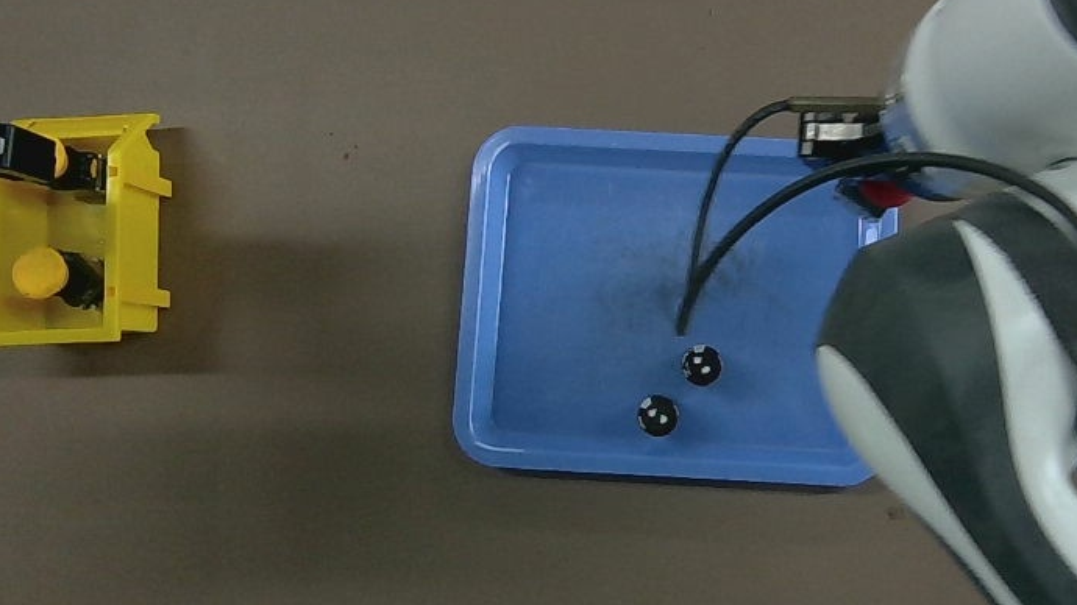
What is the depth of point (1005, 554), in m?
0.329
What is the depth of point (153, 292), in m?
0.828
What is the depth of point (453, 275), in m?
0.852
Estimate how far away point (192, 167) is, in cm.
85.6
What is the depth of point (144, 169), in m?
0.820
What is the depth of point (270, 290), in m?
0.850
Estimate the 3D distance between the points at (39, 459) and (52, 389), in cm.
5.5
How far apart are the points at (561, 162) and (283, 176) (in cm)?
22.4
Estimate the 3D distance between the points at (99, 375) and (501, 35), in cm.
41.7
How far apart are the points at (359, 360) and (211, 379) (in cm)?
11.6
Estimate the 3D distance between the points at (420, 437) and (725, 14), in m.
0.419
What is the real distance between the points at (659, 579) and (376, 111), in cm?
43.8
